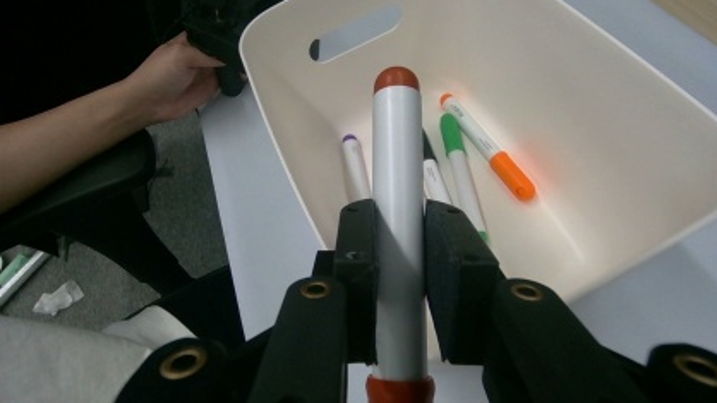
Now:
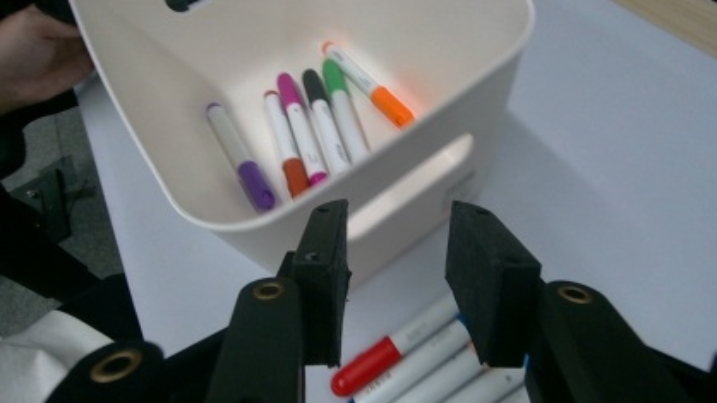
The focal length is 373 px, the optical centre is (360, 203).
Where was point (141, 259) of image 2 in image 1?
[252, 288]
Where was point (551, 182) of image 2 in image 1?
[680, 283]
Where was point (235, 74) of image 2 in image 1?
[353, 116]
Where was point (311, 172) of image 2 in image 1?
hidden
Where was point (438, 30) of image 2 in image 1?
[588, 121]
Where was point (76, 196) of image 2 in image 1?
[156, 174]
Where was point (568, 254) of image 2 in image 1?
hidden
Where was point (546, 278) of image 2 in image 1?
hidden
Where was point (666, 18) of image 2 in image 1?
out of view
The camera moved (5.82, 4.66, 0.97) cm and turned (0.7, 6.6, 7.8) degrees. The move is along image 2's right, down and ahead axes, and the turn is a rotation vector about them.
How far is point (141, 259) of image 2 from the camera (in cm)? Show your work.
Match in image 1: (252, 288)
Lens distortion: small
Corrected for the turn = (252, 288) rotated by (-0.7, -6.6, -7.8) degrees = (217, 314)
Disparity in x = 217 − 141 = 76 px
Pixels from centre = 217 − 360 = -143 px
Depth = (focal length × move right − pixels from centre × move ahead) / disparity = (373 × 5.82 − (-143) × 0.97) / 76 = (2170.86 − (-138.71)) / 76 = 2309.57 / 76 = 30.4 cm
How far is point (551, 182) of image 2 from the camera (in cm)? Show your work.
Match in image 1: (680, 283)
Lens distortion: small
Corrected for the turn = (680, 283) rotated by (-0.7, -6.6, -7.8) degrees = (620, 243)
Disparity in x = 620 − 551 = 69 px
Pixels from centre = 620 − 360 = 260 px
Depth = (focal length × move right − pixels from centre × move ahead) / disparity = (373 × 5.82 − 260 × 0.97) / 69 = (2170.86 − 252.2) / 69 = 1918.66 / 69 = 27.8 cm
